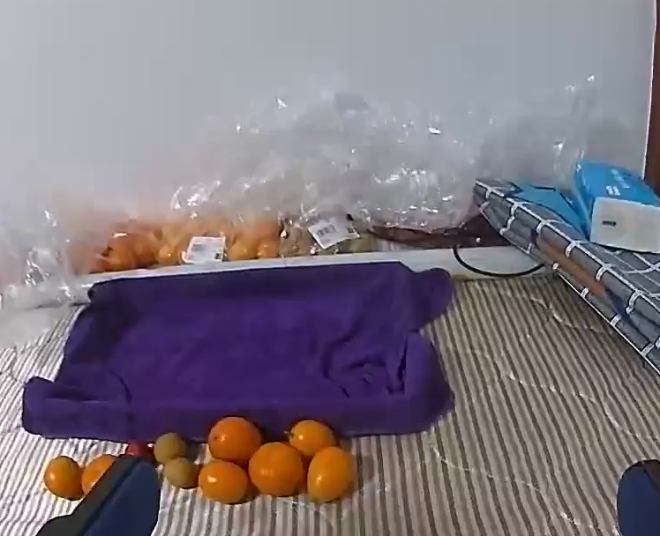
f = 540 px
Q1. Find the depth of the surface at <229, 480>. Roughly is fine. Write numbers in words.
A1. Fourteen inches

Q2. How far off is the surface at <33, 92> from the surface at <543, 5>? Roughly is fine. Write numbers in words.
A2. Twenty-seven inches

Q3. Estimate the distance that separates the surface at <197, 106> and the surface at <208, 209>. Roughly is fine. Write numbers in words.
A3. Five inches

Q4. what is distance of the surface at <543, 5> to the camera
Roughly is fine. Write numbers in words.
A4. Twenty-four inches

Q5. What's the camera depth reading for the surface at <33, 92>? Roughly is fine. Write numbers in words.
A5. Twenty-six inches

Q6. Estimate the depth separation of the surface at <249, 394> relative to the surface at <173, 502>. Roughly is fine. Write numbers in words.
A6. Four inches

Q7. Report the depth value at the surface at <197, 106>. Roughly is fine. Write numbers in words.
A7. Twenty-seven inches

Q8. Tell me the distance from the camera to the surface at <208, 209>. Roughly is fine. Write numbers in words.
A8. Twenty-eight inches

